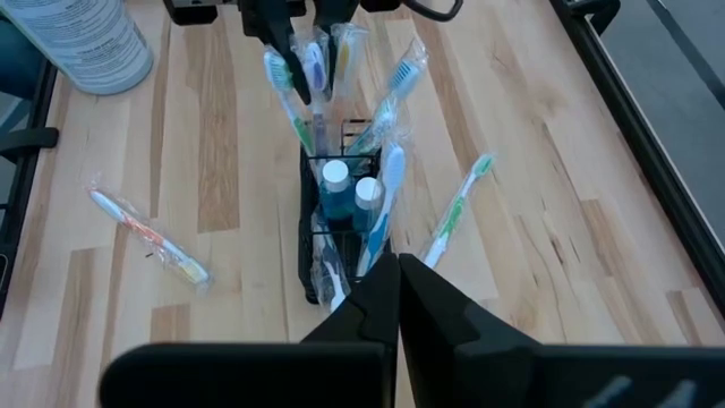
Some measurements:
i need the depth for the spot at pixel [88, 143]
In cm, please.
Depth: 44.4 centimetres.
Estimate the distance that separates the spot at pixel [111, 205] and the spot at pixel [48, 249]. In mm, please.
I get 75 millimetres.
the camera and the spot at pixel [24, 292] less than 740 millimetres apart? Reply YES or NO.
YES
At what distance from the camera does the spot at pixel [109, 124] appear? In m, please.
Depth: 0.457 metres.
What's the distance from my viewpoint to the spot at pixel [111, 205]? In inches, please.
16.0 inches, roughly.
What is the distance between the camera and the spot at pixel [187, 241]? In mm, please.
Depth: 398 millimetres.
